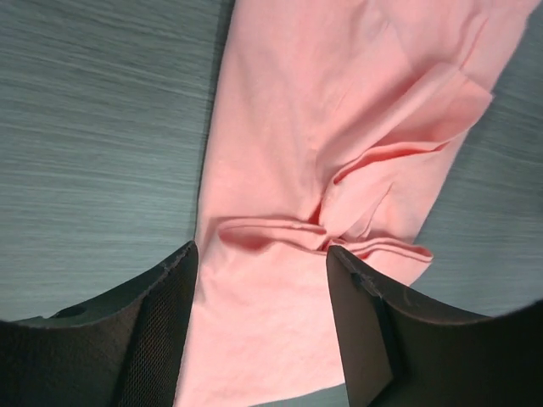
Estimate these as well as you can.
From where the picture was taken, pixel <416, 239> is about 36 cm away.
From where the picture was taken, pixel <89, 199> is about 22 cm away.
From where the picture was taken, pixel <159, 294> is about 9 cm away.
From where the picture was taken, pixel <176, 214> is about 25 cm away.
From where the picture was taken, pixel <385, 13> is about 23 cm away.
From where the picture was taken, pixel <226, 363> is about 32 cm away.
